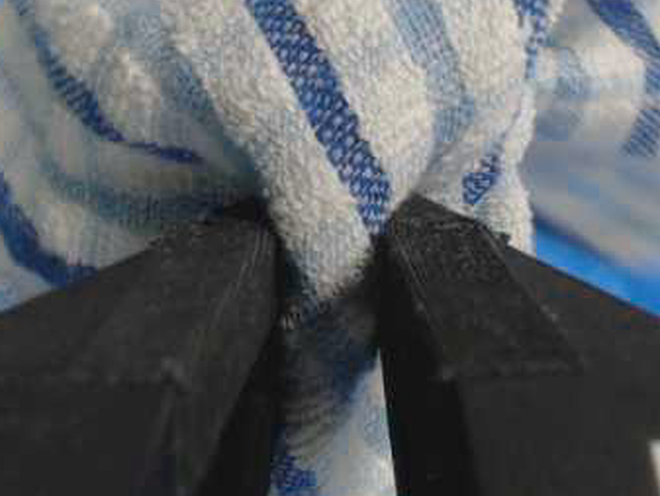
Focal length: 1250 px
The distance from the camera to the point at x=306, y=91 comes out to 4.8 inches.
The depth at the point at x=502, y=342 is 3.7 inches.
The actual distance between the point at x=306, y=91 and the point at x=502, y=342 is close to 1.5 inches.
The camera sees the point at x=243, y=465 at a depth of 4.9 inches.
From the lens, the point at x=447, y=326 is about 3.9 inches away.
